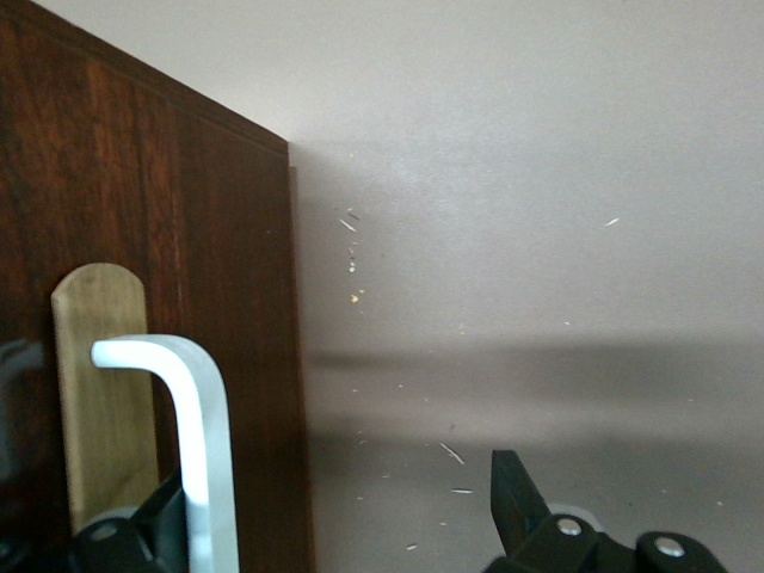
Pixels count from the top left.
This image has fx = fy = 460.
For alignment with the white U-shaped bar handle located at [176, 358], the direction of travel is left.
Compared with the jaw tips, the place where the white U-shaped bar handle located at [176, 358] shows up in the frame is higher.
